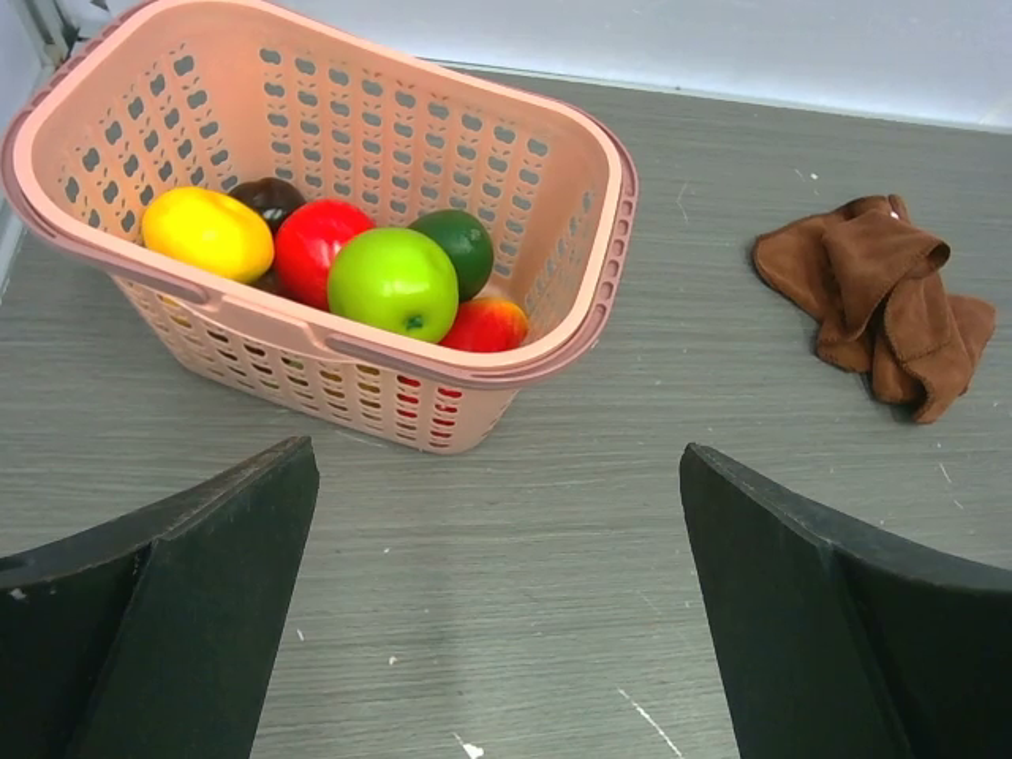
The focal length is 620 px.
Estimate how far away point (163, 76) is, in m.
0.37
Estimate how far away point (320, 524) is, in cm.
39.8
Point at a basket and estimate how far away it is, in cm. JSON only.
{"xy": [212, 94], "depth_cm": 39.8}
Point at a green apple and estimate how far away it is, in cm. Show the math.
Location: (391, 280)
Edge pixels: (334, 261), (457, 296)
Span in the image = √((457 - 334)² + (296 - 261)²) = 128 px
True span ≈ 7.4 cm
Distance from the camera = focal length · true span / span in the image = 620 · 7.4 / 128 = 35.8 cm
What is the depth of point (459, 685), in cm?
36.9
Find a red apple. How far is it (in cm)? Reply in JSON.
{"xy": [310, 237], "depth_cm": 40.2}
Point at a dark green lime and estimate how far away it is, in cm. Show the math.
Location: (454, 230)
Edge pixels: (437, 211), (485, 282)
Span in the image = √((485 - 437)² + (282 - 211)²) = 86 px
True span ≈ 5.7 cm
Distance from the camera = focal length · true span / span in the image = 620 · 5.7 / 86 = 41.1 cm
